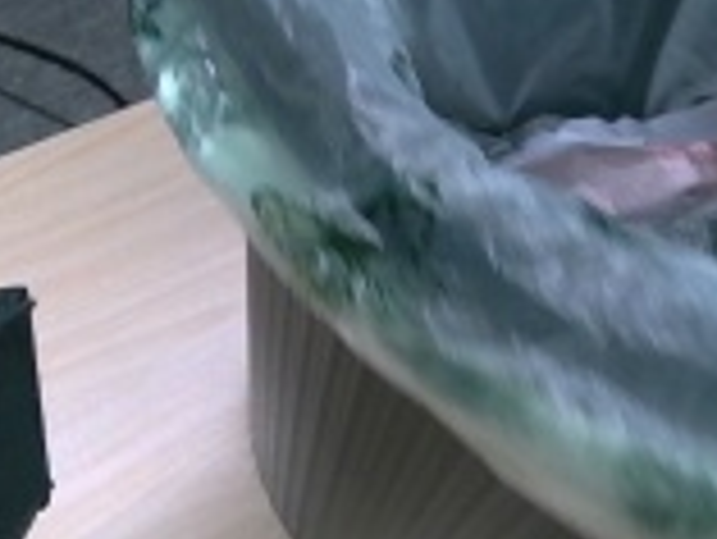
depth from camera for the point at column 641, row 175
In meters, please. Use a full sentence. The camera sees the point at column 641, row 175 at a depth of 0.313 m.
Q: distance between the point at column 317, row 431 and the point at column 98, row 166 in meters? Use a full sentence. A string stretched from the point at column 317, row 431 to the point at column 98, row 166 would measure 0.226 m.
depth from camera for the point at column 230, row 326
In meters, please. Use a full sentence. The estimated depth of the point at column 230, row 326 from the camera is 0.415 m.
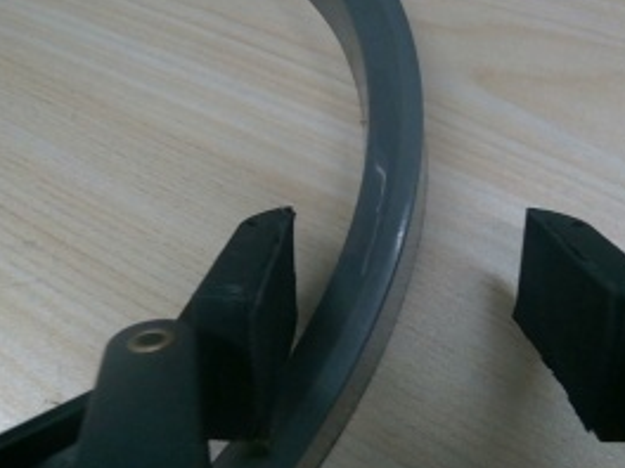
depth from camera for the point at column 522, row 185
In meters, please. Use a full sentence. The camera sees the point at column 522, row 185 at a depth of 0.119 m.
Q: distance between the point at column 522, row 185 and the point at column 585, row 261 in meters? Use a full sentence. A string stretched from the point at column 522, row 185 to the point at column 585, row 261 would measure 0.052 m.
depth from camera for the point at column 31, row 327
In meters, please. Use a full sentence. The estimated depth of the point at column 31, row 327 from the camera is 0.114 m.
